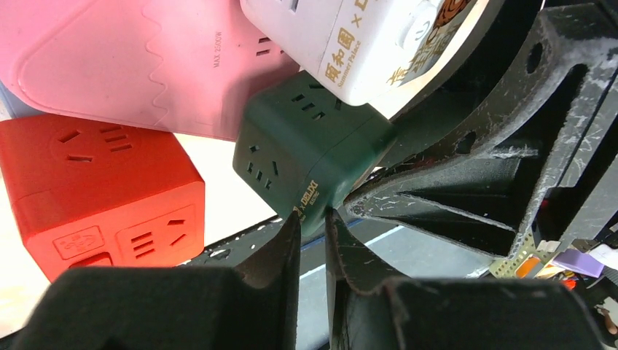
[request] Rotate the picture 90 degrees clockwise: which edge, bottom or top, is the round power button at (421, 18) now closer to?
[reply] bottom
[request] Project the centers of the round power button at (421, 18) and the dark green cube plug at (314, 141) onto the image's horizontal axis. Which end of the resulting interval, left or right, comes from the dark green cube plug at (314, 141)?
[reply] left
